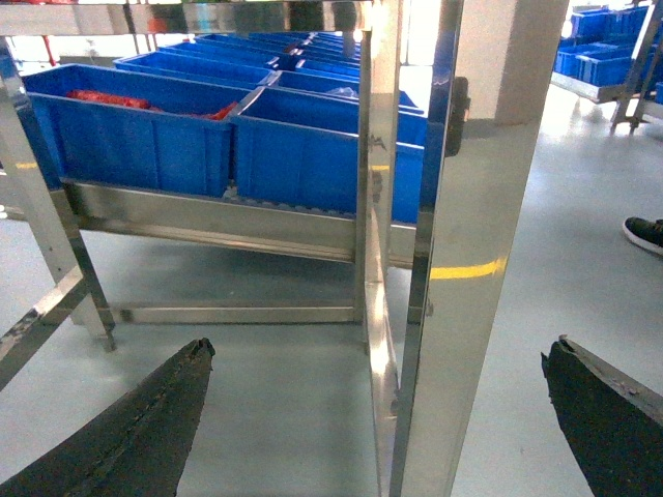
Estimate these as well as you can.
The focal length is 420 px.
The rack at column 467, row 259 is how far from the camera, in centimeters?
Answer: 19.8 cm.
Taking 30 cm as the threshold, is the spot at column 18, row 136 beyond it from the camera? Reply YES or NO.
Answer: YES.
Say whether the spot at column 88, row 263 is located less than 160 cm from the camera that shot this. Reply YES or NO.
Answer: YES.
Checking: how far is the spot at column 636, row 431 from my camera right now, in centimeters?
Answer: 7.1 cm.
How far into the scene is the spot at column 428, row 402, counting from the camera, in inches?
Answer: 9.9 in.
